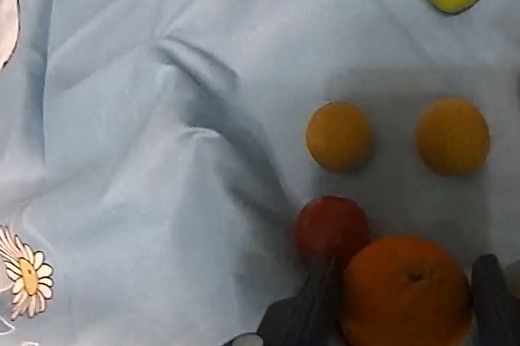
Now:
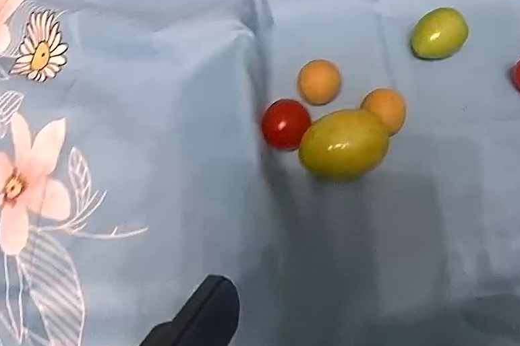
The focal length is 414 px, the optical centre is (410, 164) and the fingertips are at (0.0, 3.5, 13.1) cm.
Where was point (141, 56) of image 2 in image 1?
[110, 230]
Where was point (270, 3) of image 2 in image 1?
[219, 54]
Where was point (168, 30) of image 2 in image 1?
[115, 185]
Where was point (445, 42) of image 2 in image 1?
out of view
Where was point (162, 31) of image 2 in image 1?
[109, 191]
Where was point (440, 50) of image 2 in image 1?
out of view
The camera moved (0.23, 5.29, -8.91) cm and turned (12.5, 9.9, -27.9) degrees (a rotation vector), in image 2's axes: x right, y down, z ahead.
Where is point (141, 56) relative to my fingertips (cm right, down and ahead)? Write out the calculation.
Same point in image 1: (110, 230)
Lens distortion: large, but it has little effect on this depth
Corrected for the turn = (110, 230) rotated by (-12.5, -9.9, 27.9) degrees = (-41, 142)
Shift in x = -41 - 141 = -182 px
Pixels from centre = -41 - 410 = -451 px
Depth = (focal length × move right - pixels from centre × move ahead) / shift = (414 × 0.23 - (-451) × (-8.91)) / (-182) = (95.22 - 4018.41) / (-182) = -3923.19 / (-182) = 21.6 cm
Right of the camera ≈ -17.1 cm
Down from the camera ≈ -6.8 cm
From the fingertips = (right, down, depth) - fingertips = (-17.1, -6.8, 21.6) - (0.0, 3.5, 13.1) = (-17.1, -10.3, 8.5) cm
Between the fingers? no
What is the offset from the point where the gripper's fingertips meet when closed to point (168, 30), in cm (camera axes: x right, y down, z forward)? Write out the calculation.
Same point in image 1: (115, 185)
Lens distortion: large, but it has little effect on this depth
Corrected for the turn = (115, 185) rotated by (-12.5, -9.9, 27.9) degrees = (2, 101)
Shift in x = 2 - 168 = -166 px
Pixels from centre = 2 - 410 = -408 px
Depth = (focal length × move right - pixels from centre × move ahead) / shift = (414 × 0.23 - (-408) × (-8.91)) / (-166) = (95.22 - 3635.28) / (-166) = -3540.06 / (-166) = 21.3 cm
Right of the camera ≈ -14.9 cm
Down from the camera ≈ -8.2 cm
From the fingertips = (right, down, depth) - fingertips = (-14.9, -8.2, 21.3) - (0.0, 3.5, 13.1) = (-14.9, -11.7, 8.2) cm
Between the fingers? no
